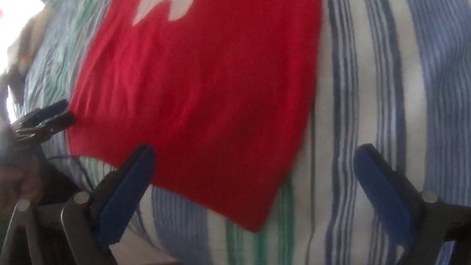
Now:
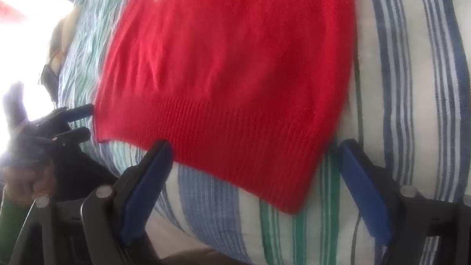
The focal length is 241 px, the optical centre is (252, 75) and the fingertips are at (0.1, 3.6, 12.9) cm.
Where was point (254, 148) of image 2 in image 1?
[223, 176]
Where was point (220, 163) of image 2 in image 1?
[192, 187]
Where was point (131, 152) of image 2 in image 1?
[104, 169]
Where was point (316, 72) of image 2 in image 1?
[279, 118]
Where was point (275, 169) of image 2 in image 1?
[240, 195]
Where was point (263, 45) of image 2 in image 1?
[234, 91]
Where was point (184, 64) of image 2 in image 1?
[160, 96]
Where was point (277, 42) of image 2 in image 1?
[246, 90]
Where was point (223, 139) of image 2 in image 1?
[195, 166]
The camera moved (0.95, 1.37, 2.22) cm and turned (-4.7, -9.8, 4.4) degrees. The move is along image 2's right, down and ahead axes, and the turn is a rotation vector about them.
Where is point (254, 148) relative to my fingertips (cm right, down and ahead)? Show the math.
Match in image 1: (223, 176)
Lens distortion: too large to triangulate
Estimated depth ≈ 12.1 cm
Right of the camera = (x − centre x) × depth ÷ focal length = (254 − 252) × 12.1 ÷ 241 = 0.1 cm
Down from the camera = (y − centre y) × depth ÷ focal length = (148 − 75) × 12.1 ÷ 241 = 3.7 cm
Offset = (right, down, depth) − fingertips = (0.1, 3.7, 12.1) − (0.1, 3.6, 12.9) = (0.0, 0.1, -0.8) cm
Would the fingertips close on that exact spot? yes
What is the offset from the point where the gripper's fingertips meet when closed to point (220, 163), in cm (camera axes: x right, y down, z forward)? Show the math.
Match in image 1: (192, 187)
Lens distortion: too large to triangulate
Estimated depth ≈ 12.9 cm
Right of the camera ≈ -1.8 cm
Down from the camera ≈ 5.0 cm
Offset = (right, down, depth) − fingertips = (-1.8, 5.0, 12.9) − (0.1, 3.6, 12.9) = (-1.9, 1.4, 0.0) cm
Would the fingertips close on that exact spot? maybe
